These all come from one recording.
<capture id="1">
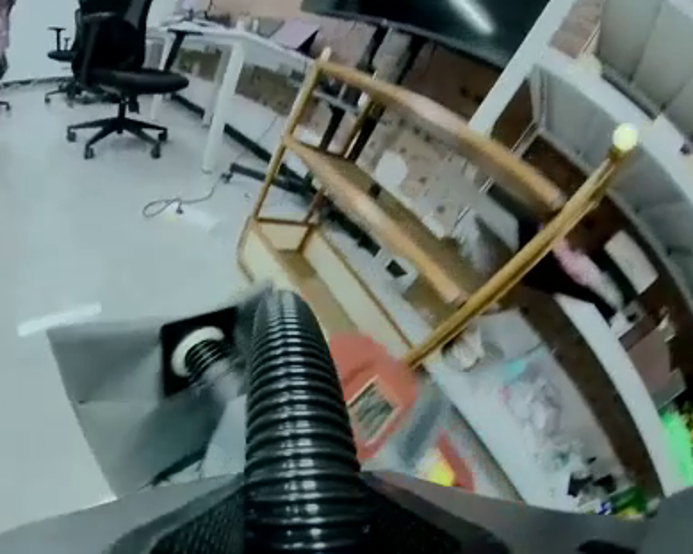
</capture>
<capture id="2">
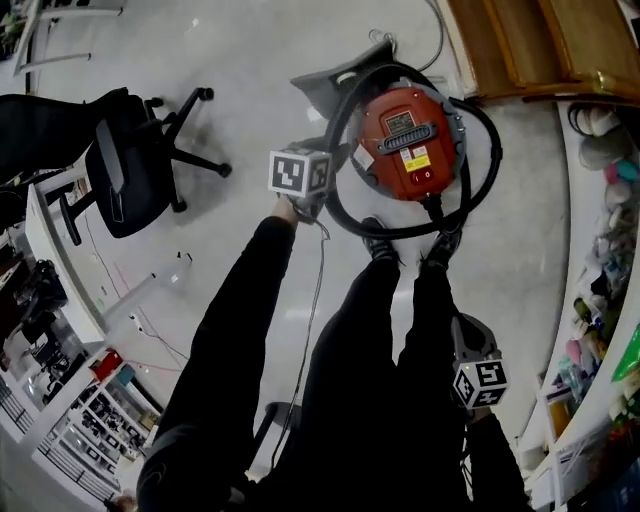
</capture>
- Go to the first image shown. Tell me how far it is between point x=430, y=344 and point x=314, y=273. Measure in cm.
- 65.7 cm.
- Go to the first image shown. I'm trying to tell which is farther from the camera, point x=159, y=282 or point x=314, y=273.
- Point x=314, y=273.
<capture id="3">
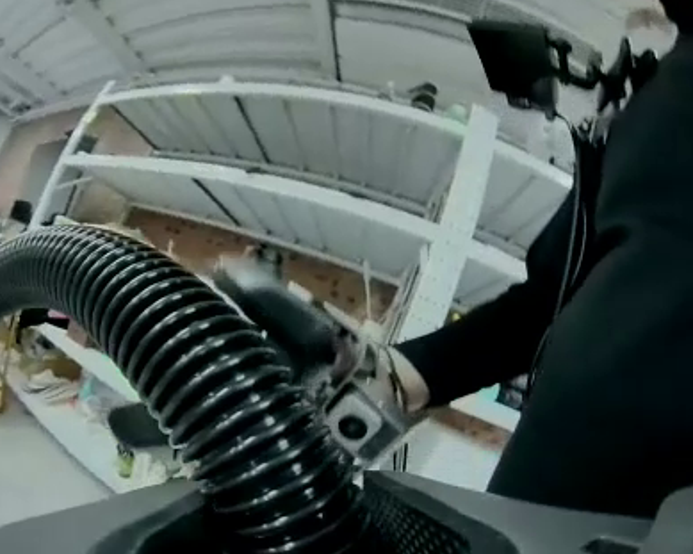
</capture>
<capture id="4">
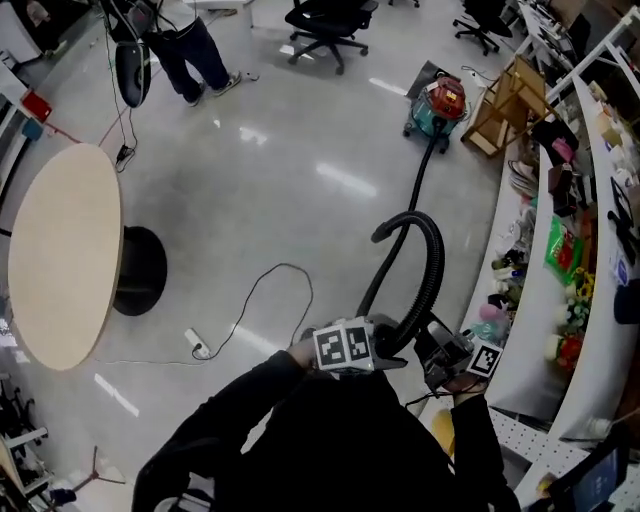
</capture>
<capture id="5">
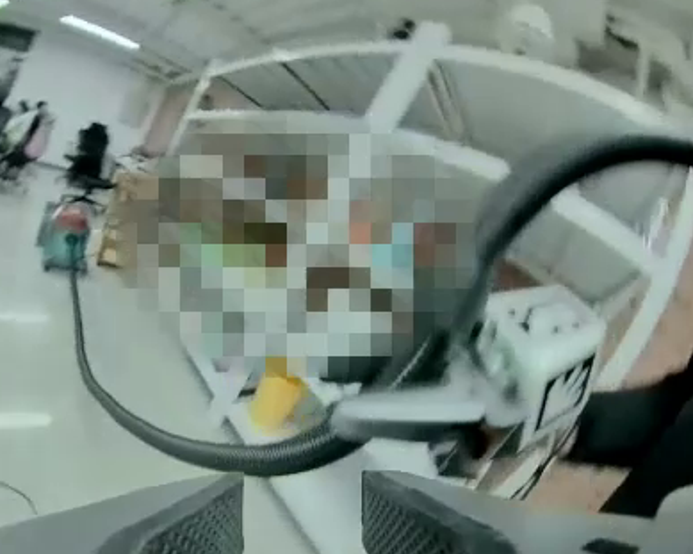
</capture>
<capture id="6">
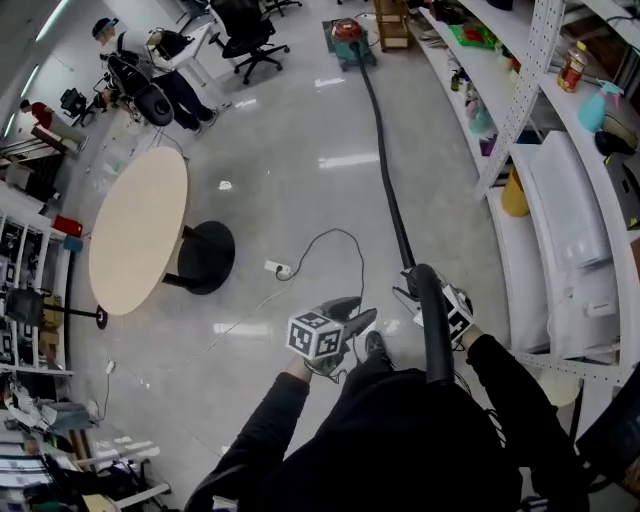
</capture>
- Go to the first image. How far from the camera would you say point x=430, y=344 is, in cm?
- 50.7 cm.
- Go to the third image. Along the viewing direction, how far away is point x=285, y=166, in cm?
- 159.2 cm.
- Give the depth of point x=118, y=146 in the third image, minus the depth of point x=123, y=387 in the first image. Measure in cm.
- 171.1 cm.
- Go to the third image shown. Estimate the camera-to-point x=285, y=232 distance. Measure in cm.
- 139.7 cm.
